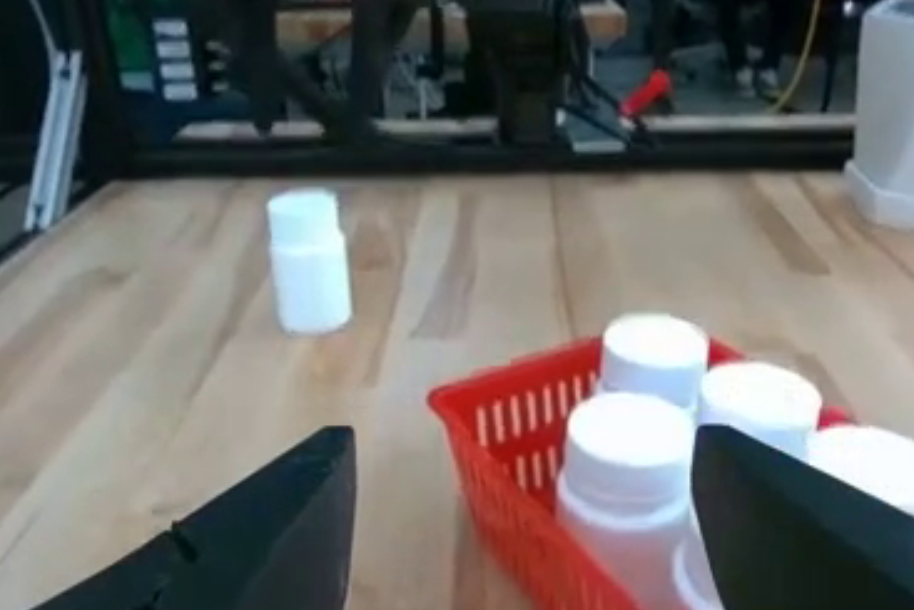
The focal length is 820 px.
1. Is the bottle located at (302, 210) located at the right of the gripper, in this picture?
nope
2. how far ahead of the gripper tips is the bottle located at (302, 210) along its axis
31.3 cm
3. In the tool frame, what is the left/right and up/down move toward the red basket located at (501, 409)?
0.2 cm right; 7.4 cm down
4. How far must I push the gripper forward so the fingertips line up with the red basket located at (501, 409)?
16.9 cm
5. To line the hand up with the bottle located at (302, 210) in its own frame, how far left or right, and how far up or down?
9.4 cm left; 3.2 cm down
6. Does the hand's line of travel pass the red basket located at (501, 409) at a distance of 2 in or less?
nope
